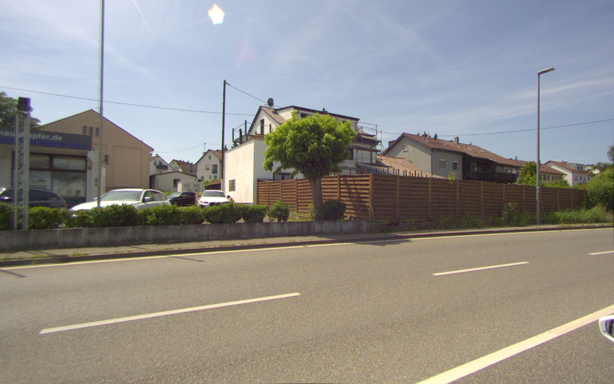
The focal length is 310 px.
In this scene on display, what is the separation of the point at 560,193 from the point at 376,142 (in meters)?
15.8

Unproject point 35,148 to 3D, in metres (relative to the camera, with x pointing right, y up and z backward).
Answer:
(-14.34, 2.33, -16.52)

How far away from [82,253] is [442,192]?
13.2 m

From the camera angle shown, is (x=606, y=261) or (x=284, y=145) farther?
(x=284, y=145)

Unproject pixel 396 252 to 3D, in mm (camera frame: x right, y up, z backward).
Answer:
(2256, -1444, -8156)

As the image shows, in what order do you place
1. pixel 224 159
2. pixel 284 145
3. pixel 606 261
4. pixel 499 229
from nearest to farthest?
pixel 606 261
pixel 284 145
pixel 499 229
pixel 224 159

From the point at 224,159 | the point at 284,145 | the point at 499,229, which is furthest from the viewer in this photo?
the point at 224,159

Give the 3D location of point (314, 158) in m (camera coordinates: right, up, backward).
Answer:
(0.20, 1.24, -11.32)

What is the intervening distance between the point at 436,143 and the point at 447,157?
2502 mm

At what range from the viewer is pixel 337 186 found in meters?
13.6

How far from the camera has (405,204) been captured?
13.1 metres

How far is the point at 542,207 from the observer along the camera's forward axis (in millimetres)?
18383

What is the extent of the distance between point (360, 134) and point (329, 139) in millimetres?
20814

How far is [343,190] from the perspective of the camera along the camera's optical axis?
529 inches

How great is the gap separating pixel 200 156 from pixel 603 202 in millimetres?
74753

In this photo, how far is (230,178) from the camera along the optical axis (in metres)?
25.8

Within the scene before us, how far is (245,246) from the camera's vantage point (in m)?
8.51

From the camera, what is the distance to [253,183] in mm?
21687

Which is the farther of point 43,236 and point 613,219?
point 613,219

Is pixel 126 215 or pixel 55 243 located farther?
pixel 126 215

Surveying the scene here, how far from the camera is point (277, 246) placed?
28.2 feet

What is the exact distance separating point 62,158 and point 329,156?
16.1 metres

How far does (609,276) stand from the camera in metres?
6.04
